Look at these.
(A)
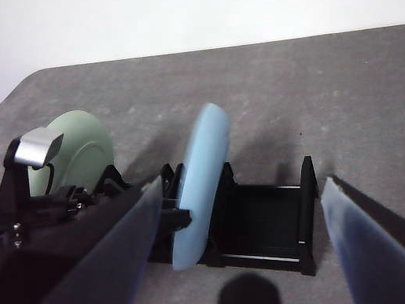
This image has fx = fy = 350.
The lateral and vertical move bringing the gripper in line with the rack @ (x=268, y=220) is 1.4 in to the right and 9.4 in down.
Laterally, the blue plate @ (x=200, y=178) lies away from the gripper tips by 1.7 in to the left.
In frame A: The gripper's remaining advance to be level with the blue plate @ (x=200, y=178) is 7.2 in.
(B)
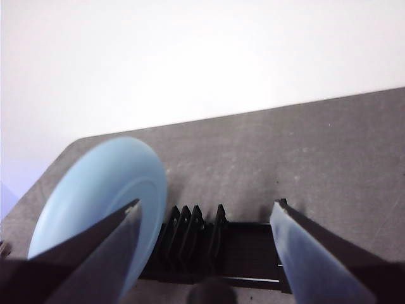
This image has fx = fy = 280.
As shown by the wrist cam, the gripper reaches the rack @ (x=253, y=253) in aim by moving down.
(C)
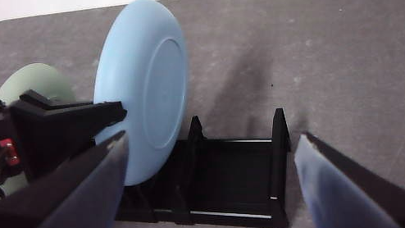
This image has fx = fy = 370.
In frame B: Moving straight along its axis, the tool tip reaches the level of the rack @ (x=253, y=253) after 11.1 in.
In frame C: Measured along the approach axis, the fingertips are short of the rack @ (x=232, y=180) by 11.0 in.
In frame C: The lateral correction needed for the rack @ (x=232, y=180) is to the right.
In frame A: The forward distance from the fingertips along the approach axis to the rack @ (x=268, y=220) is 11.1 in.
